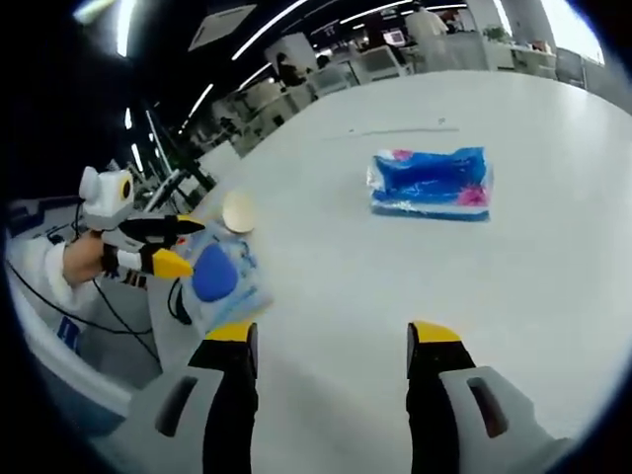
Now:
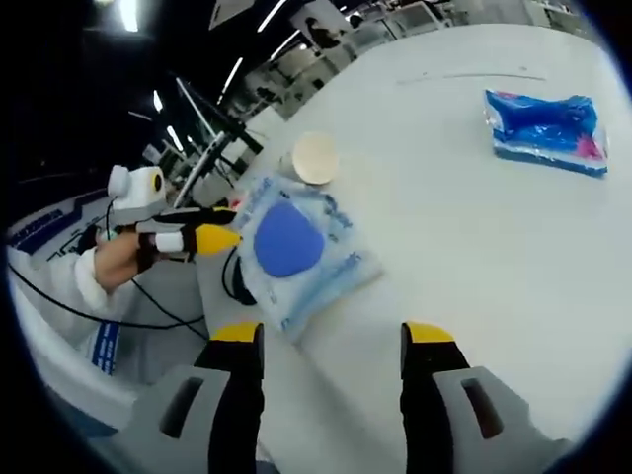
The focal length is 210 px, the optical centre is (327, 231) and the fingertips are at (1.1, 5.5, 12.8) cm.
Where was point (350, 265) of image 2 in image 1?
[251, 295]
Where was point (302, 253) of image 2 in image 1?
[222, 284]
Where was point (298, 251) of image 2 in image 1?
[220, 282]
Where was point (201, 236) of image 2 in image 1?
[157, 262]
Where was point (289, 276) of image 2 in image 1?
[213, 301]
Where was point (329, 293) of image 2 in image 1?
[234, 313]
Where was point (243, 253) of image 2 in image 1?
[184, 281]
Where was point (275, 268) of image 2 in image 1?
[204, 294]
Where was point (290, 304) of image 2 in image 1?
[211, 323]
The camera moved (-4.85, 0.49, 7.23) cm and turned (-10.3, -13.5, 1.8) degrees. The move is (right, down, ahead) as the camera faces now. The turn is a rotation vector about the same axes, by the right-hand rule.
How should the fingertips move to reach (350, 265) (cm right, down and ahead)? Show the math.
Same point in image 1: (251, 295)
Lens distortion: too large to triangulate
Depth by eye ≈ 15.9 cm
Right of the camera = (x − centre x) × depth ÷ focal length = (350 − 327) × 15.9 ÷ 210 = 1.7 cm
Down from the camera = (y − centre y) × depth ÷ focal length = (265 − 231) × 15.9 ÷ 210 = 2.6 cm
From the fingertips = (right, down, depth) − fingertips = (1.7, 2.6, 15.9) − (1.1, 5.5, 12.8) = (0.6, -2.9, 3.1) cm
Between the fingers? no
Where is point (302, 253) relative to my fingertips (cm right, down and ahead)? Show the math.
Same point in image 1: (222, 284)
Lens distortion: too large to triangulate
Depth by eye ≈ 19.9 cm
Right of the camera = (x − centre x) × depth ÷ focal length = (302 − 327) × 19.9 ÷ 210 = -2.4 cm
Down from the camera = (y − centre y) × depth ÷ focal length = (253 − 231) × 19.9 ÷ 210 = 2.1 cm
From the fingertips = (right, down, depth) − fingertips = (-2.4, 2.1, 19.9) − (1.1, 5.5, 12.8) = (-3.5, -3.4, 7.1) cm
Between the fingers? no
